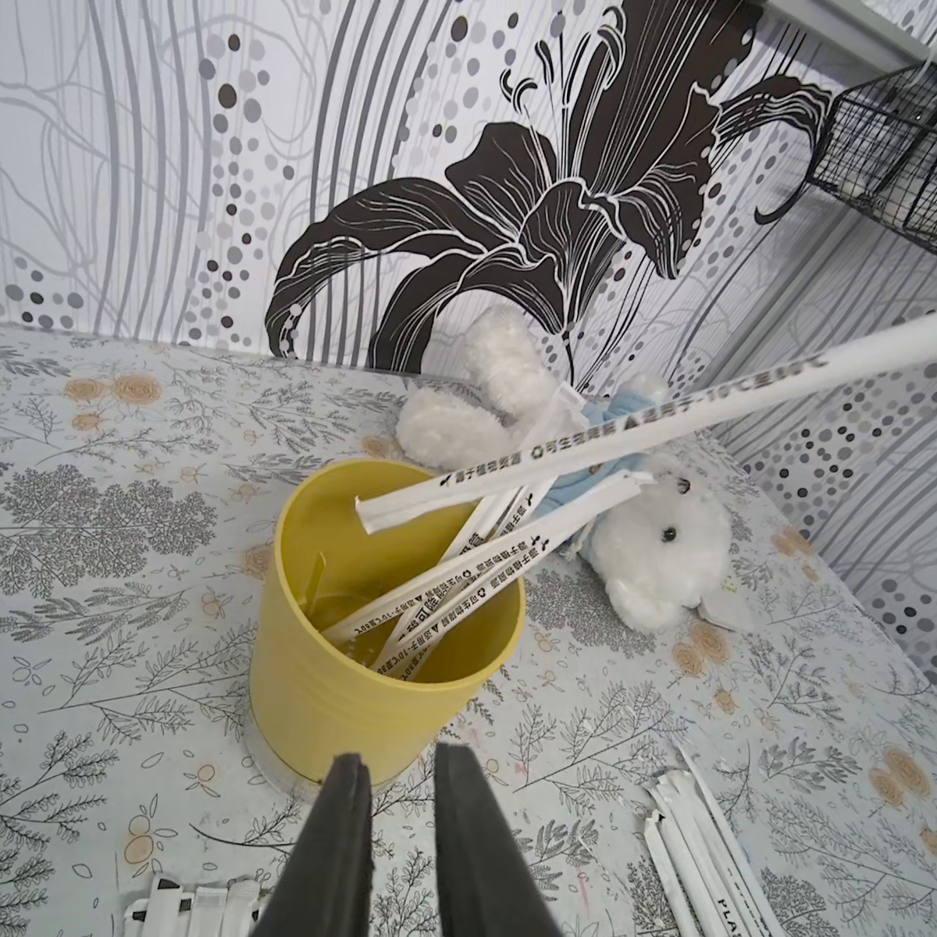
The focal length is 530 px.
In the left-right direction, how far is the mustard-yellow cylindrical cup located at (349, 689) from the fingers? Answer in mm. No need to be exact. Use signs: + is right. -18
How far should I advance the hand so its fingertips are level with the mustard-yellow cylindrical cup located at (349, 689)? Answer in mm. No need to be exact. 82
